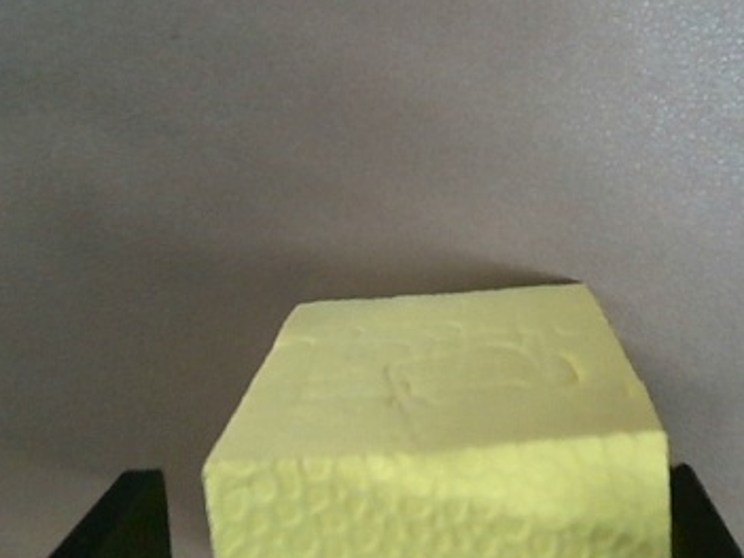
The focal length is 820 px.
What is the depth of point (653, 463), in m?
0.10
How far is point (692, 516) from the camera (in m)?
0.13
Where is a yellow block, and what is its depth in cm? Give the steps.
Position in the image: (439, 467)
Opposite edges: (206, 484), (666, 484)
Apparent size = 666 - 206 = 460 px
Physical size ≈ 5.8 cm
Depth = focal length · physical size / apparent size = 820 · 5.8 / 460 = 10.3 cm
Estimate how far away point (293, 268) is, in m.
0.16
